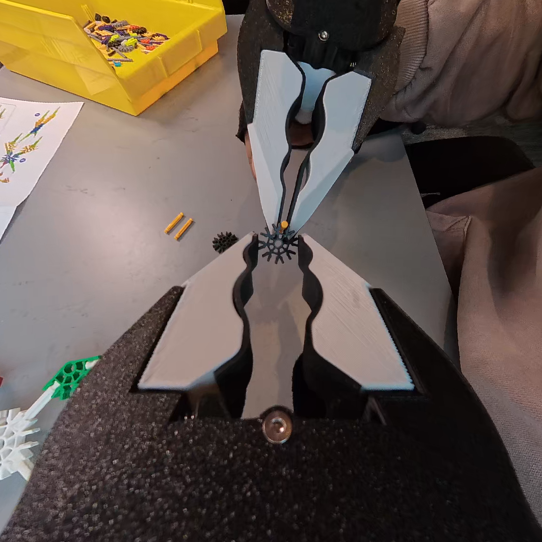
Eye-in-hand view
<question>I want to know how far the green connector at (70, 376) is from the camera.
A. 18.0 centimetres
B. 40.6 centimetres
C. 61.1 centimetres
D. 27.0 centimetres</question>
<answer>A</answer>
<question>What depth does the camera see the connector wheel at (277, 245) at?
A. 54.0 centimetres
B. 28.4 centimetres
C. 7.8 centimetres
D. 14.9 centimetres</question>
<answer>D</answer>
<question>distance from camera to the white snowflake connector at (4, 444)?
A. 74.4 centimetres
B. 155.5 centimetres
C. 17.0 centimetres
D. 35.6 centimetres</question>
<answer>C</answer>
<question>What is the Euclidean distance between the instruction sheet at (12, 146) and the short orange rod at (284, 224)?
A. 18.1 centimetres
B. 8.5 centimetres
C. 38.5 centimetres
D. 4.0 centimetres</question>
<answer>C</answer>
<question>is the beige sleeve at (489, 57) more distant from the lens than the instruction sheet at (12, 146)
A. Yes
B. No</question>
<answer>B</answer>
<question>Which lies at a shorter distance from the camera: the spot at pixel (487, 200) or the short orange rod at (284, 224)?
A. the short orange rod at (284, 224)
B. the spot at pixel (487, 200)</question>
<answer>A</answer>
